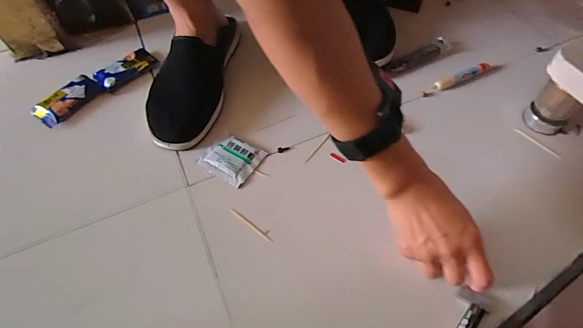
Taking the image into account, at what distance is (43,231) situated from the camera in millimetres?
408

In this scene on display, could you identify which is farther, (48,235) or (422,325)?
(48,235)

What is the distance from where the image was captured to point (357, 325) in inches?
14.94

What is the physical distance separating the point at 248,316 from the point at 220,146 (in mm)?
200

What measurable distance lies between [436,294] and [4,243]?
1.518 ft

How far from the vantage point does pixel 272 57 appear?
0.245 meters

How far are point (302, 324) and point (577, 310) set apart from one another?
10.32 inches

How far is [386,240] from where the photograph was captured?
15.73 inches

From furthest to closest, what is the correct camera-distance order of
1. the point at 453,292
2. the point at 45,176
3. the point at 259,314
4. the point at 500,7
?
the point at 500,7 → the point at 45,176 → the point at 259,314 → the point at 453,292

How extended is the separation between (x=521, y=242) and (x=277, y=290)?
1.153 feet

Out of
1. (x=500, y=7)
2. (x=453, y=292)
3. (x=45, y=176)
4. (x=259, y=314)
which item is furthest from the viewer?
(x=500, y=7)

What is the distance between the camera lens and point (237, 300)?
1.305 feet

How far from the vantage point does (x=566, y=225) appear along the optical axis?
18.14 inches

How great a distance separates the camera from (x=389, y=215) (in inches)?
15.95

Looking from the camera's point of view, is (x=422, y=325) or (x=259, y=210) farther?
(x=259, y=210)

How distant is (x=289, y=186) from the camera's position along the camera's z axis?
430 mm

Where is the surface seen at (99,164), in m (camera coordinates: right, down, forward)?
(-0.242, 0.001, 0.454)

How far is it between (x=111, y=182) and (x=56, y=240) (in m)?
0.085

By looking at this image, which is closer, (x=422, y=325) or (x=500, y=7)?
(x=422, y=325)

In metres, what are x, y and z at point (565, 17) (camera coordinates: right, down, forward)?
(0.468, -0.250, 0.569)

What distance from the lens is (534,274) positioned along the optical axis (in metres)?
0.472

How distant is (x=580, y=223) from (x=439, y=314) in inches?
10.61

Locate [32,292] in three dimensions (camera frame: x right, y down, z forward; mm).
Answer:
(-284, 141, 403)
